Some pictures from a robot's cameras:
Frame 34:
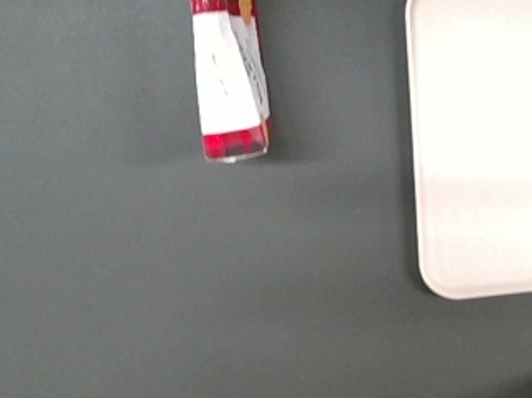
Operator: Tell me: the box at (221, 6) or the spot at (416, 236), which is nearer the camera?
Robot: the box at (221, 6)
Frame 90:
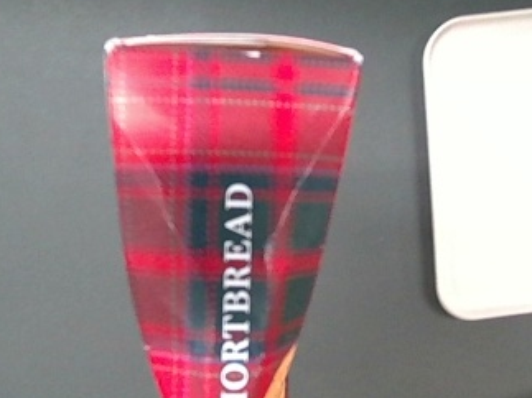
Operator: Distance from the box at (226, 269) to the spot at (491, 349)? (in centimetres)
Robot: ~55.2 centimeters
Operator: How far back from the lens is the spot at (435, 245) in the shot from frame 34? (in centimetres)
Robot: ~53.5 centimeters
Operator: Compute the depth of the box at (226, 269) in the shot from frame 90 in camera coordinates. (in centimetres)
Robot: ~10.4 centimeters
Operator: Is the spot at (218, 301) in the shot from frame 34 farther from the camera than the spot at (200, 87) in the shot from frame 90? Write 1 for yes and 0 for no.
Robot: 1
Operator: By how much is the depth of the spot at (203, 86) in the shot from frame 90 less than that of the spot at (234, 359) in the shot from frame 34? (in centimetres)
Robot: 45.8 centimeters
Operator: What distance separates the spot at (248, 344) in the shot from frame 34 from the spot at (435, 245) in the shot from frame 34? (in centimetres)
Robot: ~18.3 centimeters
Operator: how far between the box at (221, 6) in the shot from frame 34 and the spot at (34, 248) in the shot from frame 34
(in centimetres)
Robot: ~27.1 centimeters
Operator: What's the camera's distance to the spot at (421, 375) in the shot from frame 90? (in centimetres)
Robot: ~59.4 centimeters
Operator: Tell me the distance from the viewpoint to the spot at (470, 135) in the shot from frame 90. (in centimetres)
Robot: ~56.2 centimeters
